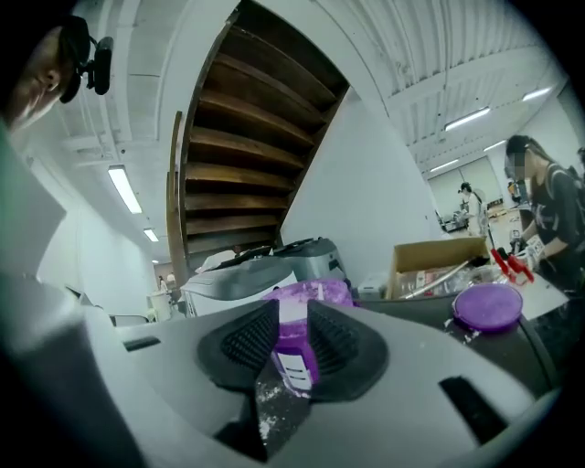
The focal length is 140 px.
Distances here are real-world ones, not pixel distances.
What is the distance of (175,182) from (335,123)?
5.935 ft

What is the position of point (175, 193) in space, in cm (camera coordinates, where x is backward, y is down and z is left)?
(-125.1, -43.5, 133.1)

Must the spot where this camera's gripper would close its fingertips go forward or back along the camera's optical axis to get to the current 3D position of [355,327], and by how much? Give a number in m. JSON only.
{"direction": "back", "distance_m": 0.048}

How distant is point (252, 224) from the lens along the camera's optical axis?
163.9cm

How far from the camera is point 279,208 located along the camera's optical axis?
68.66 inches

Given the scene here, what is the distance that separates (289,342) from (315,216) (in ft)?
4.945

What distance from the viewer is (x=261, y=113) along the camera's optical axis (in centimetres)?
88.5

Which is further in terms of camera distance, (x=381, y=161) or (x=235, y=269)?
(x=381, y=161)

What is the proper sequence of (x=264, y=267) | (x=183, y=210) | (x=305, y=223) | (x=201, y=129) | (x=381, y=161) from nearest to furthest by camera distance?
(x=264, y=267) < (x=201, y=129) < (x=183, y=210) < (x=381, y=161) < (x=305, y=223)

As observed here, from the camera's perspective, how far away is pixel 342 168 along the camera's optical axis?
130.9 cm

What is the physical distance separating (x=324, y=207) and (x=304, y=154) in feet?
2.164

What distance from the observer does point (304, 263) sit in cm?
102.5

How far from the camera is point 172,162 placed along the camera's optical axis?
97.1 centimetres

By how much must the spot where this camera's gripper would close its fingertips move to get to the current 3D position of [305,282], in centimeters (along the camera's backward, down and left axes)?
(-18.7, 6.1, -3.7)

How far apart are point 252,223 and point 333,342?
1.661 meters

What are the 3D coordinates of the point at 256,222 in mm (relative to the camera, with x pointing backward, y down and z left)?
(-1681, -113, 449)

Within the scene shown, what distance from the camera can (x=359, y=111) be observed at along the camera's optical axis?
106.0 cm

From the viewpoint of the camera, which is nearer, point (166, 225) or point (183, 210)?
point (183, 210)

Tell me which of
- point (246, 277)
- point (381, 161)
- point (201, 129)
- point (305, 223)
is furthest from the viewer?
point (305, 223)

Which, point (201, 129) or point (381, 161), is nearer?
point (201, 129)

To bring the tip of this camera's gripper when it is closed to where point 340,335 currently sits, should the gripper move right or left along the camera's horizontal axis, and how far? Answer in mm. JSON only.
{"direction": "right", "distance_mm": 34}

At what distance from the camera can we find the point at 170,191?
1149mm

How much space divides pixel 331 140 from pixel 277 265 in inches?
55.66

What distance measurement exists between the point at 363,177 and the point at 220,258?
4.543 feet

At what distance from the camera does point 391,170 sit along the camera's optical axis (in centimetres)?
105.9

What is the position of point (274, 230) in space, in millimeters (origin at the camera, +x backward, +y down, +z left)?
(-2040, -12, 265)

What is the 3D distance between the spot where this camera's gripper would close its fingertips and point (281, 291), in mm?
193
